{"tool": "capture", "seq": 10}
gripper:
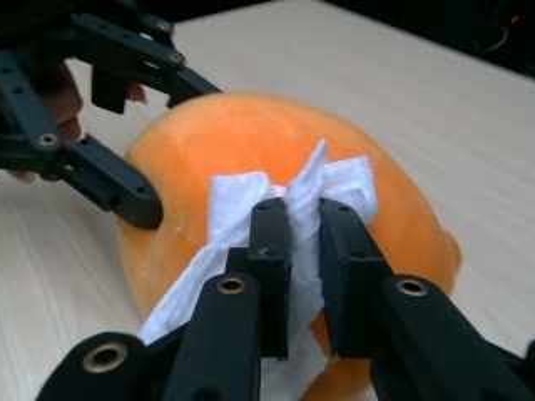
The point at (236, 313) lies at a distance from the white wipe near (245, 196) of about 4.8 cm.
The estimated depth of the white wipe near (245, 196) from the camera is 10.3 cm.
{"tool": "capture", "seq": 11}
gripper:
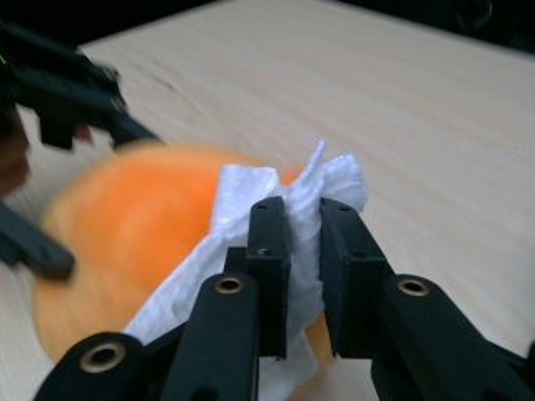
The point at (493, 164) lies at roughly 29.8 cm from the camera.
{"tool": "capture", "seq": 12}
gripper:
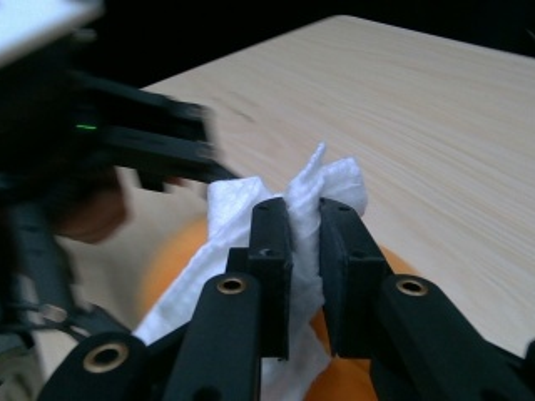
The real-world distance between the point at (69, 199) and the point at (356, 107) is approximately 33.6 cm.
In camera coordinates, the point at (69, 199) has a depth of 15.3 cm.
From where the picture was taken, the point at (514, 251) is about 24.9 cm away.
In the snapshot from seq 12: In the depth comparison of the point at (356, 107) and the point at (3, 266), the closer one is the point at (3, 266).
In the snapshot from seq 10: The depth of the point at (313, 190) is 10.5 cm.
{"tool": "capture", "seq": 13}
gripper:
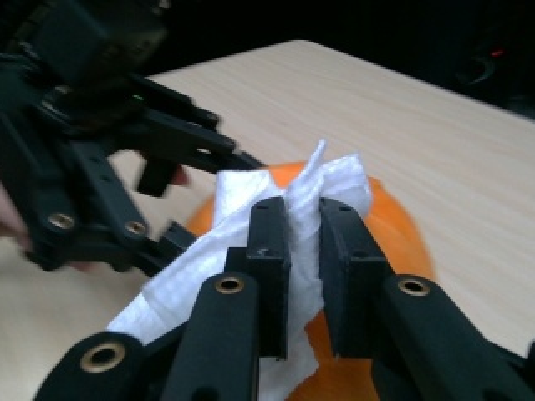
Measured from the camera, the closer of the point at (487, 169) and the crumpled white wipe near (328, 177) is the crumpled white wipe near (328, 177).
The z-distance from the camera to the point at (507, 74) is 146.3 cm.
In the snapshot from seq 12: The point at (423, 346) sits 5.2 cm from the camera.
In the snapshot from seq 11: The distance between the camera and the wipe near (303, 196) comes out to 11.2 cm.
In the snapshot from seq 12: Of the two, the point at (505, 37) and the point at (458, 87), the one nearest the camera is the point at (458, 87).
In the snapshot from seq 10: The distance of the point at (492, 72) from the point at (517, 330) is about 36.6 cm.
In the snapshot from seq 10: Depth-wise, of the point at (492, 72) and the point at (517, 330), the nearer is the point at (517, 330).
